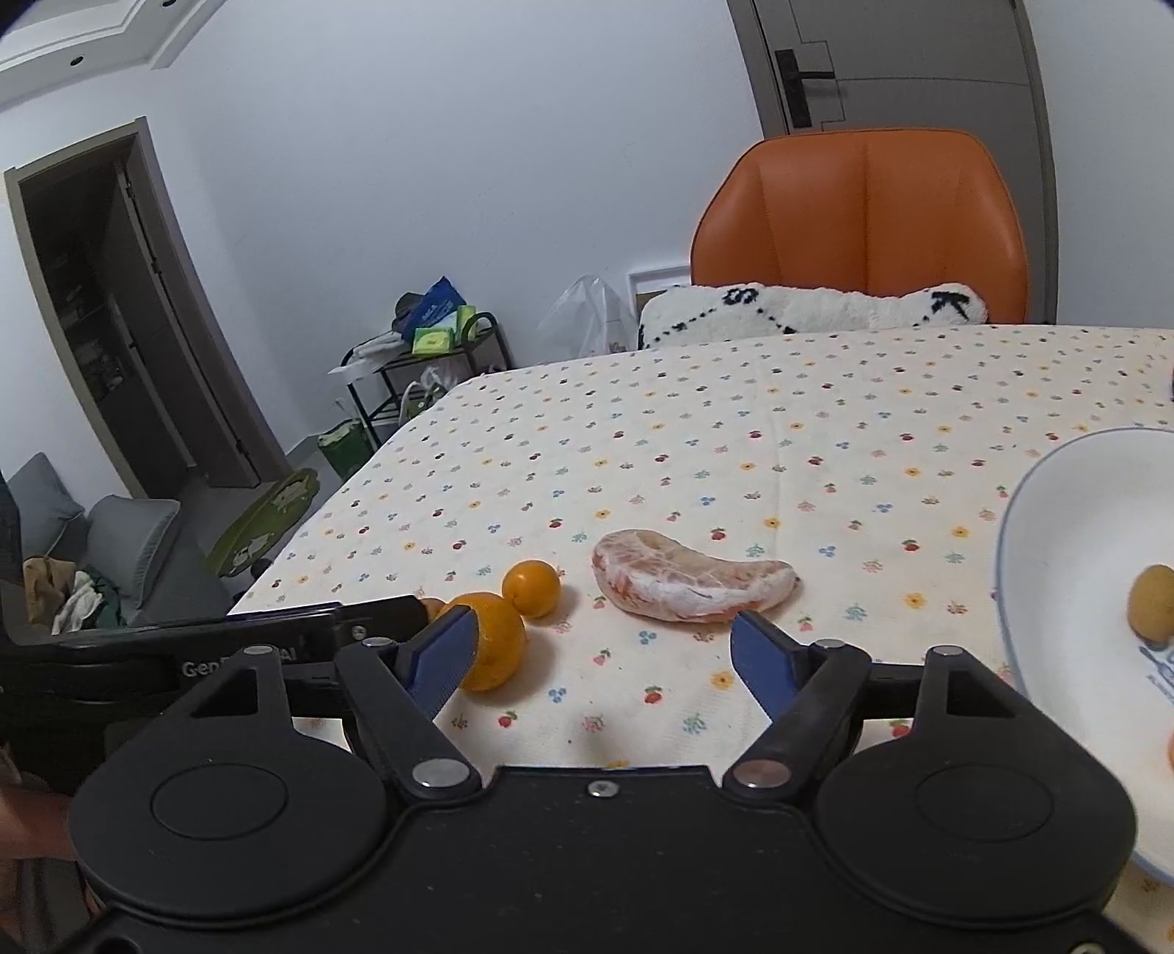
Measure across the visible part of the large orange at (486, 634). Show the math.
Real size ≈ 3.7 cm
Edges: (476, 592), (500, 685)
Apparent size = √((500 - 476)² + (685 - 592)²) = 96 px
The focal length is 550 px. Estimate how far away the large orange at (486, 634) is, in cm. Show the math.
Depth = focal length × real size / apparent size = 550 × 3.7 / 96 = 21.2 cm
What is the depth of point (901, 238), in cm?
58.6
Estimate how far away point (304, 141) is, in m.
1.591
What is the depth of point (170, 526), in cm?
113.7
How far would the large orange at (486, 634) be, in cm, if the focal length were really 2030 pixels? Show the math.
Depth = focal length × real size / apparent size = 2030 × 3.7 / 96 = 78.2 cm
